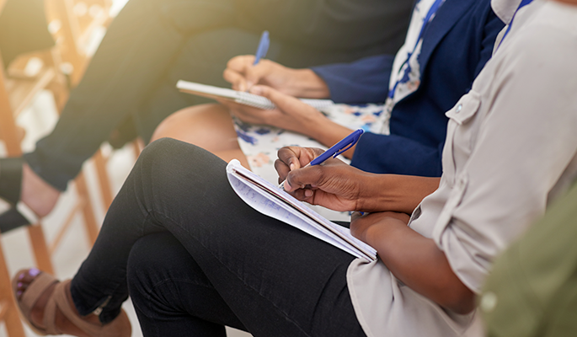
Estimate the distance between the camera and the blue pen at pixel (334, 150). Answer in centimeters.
68.5 cm.
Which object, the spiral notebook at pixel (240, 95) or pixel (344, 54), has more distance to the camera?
Pixel (344, 54).
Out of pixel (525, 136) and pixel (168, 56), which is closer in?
Pixel (525, 136).
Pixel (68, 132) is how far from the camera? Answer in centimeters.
119.5 cm.
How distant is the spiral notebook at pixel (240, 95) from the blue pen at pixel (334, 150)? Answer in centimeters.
28.9 cm.
